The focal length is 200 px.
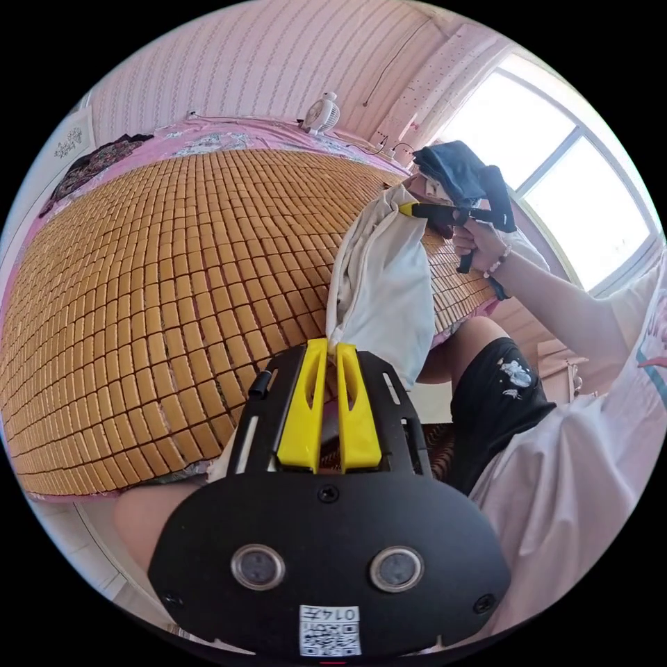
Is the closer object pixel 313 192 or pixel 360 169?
pixel 313 192

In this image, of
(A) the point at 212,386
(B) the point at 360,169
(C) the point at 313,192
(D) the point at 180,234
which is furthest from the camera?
(B) the point at 360,169

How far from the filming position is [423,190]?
21.33 inches

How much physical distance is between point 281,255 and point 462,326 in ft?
1.646

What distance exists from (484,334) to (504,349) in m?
0.084

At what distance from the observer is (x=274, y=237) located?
332 millimetres

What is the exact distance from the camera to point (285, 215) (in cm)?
37.8

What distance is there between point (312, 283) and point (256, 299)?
0.097 metres

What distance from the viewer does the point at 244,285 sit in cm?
27.4

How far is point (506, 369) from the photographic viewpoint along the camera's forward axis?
0.298m

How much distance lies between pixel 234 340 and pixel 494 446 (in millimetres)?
419

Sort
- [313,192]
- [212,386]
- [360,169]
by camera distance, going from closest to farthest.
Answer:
[212,386], [313,192], [360,169]

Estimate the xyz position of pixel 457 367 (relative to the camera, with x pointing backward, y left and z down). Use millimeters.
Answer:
(-446, -317, 70)

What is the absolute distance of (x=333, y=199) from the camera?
18.85 inches

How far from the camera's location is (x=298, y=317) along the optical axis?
284 millimetres

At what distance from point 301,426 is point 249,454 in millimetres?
22

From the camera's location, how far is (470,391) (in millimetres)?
350

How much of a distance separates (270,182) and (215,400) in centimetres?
55.2

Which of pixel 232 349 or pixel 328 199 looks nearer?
pixel 232 349

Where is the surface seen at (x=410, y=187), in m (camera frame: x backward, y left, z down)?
(-0.562, -0.279, -0.564)

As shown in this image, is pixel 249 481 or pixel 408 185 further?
pixel 408 185

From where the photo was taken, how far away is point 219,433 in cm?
18.8

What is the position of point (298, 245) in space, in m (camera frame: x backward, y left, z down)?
(-0.344, 0.069, -0.181)
